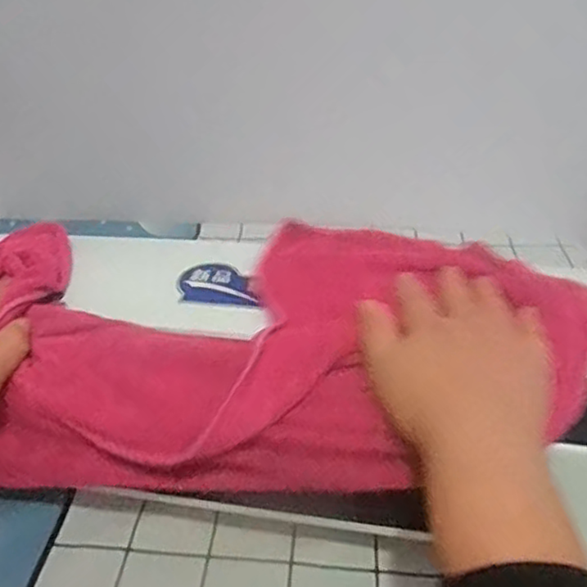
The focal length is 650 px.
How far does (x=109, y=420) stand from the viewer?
1.310ft

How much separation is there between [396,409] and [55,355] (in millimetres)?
227

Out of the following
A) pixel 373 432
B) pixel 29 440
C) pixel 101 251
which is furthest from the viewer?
pixel 101 251

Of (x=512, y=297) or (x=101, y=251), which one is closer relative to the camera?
(x=512, y=297)

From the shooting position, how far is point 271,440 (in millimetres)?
395

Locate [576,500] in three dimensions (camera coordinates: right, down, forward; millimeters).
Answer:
(161, 117, 389)

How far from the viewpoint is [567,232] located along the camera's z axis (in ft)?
4.081

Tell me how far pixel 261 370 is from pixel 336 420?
2.10 inches

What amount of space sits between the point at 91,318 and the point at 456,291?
9.88 inches

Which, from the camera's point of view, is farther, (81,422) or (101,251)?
(101,251)

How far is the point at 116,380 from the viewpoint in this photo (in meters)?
0.402

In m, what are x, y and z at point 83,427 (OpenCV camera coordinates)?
(-0.133, 0.083, 0.406)

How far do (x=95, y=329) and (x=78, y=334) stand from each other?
0.50 inches

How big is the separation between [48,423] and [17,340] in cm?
6.1

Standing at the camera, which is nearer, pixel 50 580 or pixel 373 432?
pixel 373 432

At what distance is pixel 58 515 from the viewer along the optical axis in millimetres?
493

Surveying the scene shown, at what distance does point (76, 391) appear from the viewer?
407 millimetres

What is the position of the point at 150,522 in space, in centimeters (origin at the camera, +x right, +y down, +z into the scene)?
(-10.7, 16.8, 48.7)

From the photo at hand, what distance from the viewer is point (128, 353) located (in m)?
0.409

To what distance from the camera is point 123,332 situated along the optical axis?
421mm

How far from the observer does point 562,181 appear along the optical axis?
1205 millimetres

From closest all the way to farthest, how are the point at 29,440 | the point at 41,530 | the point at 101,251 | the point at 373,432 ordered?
the point at 373,432 < the point at 29,440 < the point at 41,530 < the point at 101,251

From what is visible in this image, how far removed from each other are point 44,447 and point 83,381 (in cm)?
6.6
